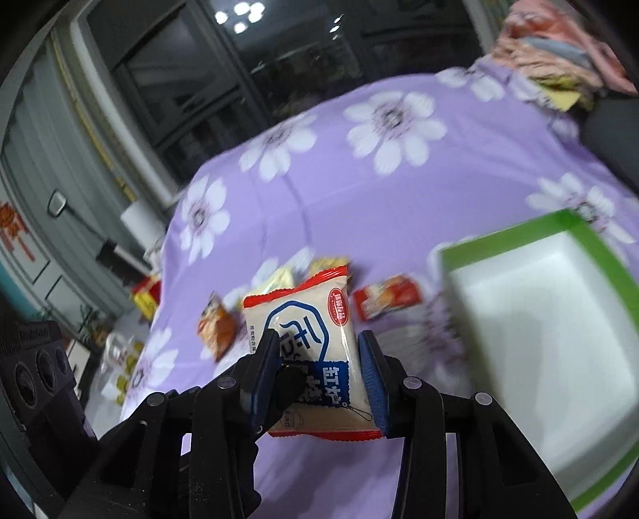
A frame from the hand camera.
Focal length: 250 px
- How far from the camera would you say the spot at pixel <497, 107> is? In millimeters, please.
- 361 millimeters
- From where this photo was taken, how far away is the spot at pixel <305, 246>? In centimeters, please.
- 46.4 centimeters
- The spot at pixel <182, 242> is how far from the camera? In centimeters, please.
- 69.8 centimeters
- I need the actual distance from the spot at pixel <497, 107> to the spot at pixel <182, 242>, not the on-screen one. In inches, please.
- 37.8 inches
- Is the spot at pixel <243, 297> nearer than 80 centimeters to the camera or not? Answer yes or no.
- yes
